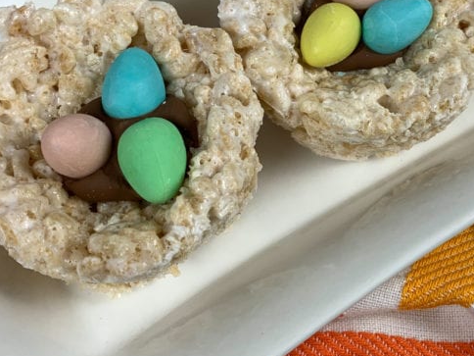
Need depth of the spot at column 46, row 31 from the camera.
0.344 m

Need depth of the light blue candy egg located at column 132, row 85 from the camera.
0.332 m

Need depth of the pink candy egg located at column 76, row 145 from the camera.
0.325 m

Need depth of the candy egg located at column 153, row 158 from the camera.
0.322 m

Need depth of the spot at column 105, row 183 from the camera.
0.329 m

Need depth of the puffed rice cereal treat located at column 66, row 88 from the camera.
0.343 m

